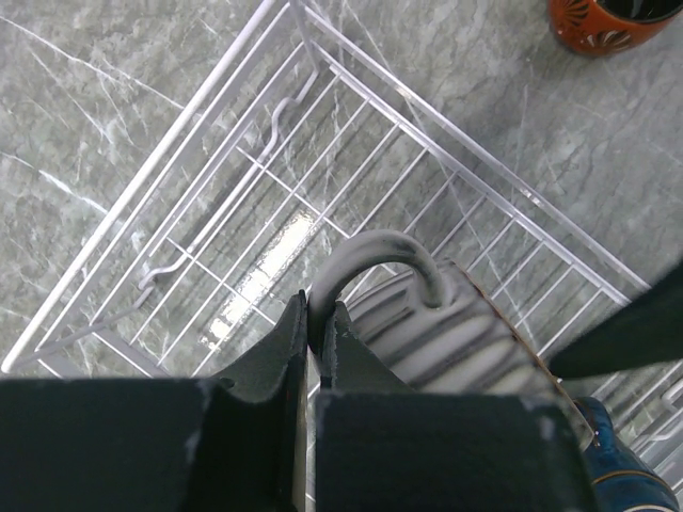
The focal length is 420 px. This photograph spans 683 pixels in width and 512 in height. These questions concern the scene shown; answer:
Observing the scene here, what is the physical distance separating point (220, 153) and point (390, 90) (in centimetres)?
14.5

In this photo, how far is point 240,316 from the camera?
357 millimetres

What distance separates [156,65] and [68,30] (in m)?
0.077

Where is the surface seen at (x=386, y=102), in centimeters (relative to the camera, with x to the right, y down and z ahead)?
(3.7, -12.2, 32.6)

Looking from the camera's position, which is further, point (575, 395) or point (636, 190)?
point (575, 395)

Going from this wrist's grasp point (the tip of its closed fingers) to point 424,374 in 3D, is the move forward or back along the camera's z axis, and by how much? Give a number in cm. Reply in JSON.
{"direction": "back", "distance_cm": 1.8}

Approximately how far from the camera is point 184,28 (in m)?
0.327

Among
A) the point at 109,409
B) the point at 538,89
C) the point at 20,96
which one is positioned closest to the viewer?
the point at 109,409

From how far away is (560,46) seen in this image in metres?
0.313

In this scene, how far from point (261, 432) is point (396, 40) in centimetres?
33.5

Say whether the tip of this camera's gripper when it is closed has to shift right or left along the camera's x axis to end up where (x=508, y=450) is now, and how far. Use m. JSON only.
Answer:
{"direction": "right", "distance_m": 0.018}

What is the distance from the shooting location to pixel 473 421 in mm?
32

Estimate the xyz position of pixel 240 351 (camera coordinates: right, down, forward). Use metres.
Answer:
(-0.086, 0.080, 0.362)

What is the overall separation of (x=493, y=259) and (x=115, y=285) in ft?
1.053

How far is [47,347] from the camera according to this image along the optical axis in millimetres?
258

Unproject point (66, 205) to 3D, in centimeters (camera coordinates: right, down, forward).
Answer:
(-23.3, -4.6, 35.3)

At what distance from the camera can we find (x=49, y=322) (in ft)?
1.207

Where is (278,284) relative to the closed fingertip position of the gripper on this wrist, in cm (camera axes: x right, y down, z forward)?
(-4.6, 0.4, 20.2)

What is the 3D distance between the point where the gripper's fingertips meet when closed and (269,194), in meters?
0.211

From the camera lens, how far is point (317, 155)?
33.5 cm

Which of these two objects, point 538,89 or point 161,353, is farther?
point 161,353

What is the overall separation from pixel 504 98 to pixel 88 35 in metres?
0.335

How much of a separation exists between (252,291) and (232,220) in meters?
0.062

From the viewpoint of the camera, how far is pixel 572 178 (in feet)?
1.069

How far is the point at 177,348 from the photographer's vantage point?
14.36 inches

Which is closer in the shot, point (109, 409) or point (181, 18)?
point (109, 409)

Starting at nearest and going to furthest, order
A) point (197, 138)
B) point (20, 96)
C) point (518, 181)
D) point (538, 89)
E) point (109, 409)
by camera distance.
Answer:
1. point (109, 409)
2. point (518, 181)
3. point (197, 138)
4. point (538, 89)
5. point (20, 96)
